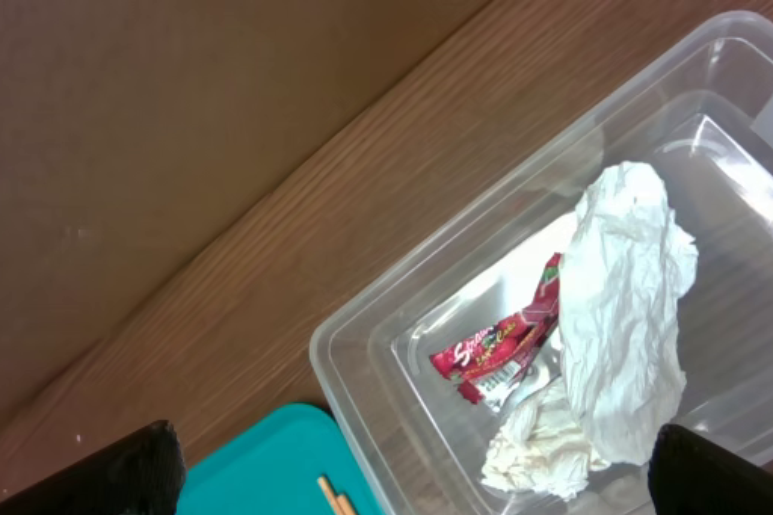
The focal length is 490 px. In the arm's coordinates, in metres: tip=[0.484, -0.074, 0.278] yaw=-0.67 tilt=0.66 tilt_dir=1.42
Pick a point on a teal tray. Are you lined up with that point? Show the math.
Teal tray: pixel (252, 497)
Going straight down, the gripper lands at: (554, 367)
Error right in the picture ≈ -0.267 m
Error up in the picture ≈ -0.126 m
Picture right, in the arm's axes = (cos(yaw), sin(yaw)) = (cos(-0.67), sin(-0.67)) = (0.784, -0.621)
Picture up, in the arm's axes = (-sin(yaw), cos(yaw)) = (0.621, 0.784)
Move = error right × picture right + error up × picture up = -0.267 × (0.784, -0.621) + (-0.126) × (0.621, 0.784) = (-0.288, 0.067) m
Target = tip + move = (0.484, -0.074) + (-0.288, 0.067) = (0.196, -0.007) m
Length of the move = √((-0.288)² + 0.067²) = 0.296 m
Lined up (within 0.02 m)? 0.296 ≥ 0.02, so no
